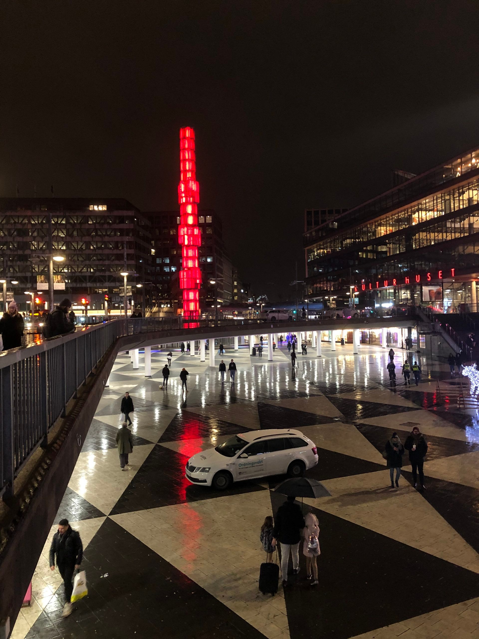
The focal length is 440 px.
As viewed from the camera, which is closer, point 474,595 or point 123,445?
point 474,595

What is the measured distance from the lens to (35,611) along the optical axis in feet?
22.5

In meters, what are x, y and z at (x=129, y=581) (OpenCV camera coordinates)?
(-1.89, 4.51, 7.61)

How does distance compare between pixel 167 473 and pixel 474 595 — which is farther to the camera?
pixel 167 473

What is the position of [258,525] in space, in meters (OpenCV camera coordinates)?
(0.42, 4.49, 9.63)

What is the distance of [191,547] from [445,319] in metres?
39.6

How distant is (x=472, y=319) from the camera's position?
4053cm

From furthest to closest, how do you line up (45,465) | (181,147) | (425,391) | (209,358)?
1. (181,147)
2. (209,358)
3. (425,391)
4. (45,465)

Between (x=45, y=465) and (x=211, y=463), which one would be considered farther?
(x=211, y=463)

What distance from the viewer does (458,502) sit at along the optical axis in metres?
10.5

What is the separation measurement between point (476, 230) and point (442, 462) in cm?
4219

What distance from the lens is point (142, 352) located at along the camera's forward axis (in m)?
55.5

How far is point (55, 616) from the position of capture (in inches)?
265

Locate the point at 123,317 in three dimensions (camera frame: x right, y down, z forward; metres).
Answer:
(-9.61, -0.15, 36.56)

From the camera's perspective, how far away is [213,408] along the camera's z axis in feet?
71.4

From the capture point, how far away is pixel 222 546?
344 inches

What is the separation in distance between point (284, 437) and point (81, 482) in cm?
585

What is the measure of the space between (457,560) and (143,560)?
19.1 ft

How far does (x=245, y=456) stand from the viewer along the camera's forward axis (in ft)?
39.7

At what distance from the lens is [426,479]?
39.7ft

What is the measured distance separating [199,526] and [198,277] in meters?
53.2

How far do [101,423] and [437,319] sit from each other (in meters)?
34.2

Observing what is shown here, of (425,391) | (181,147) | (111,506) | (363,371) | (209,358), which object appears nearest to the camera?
(111,506)
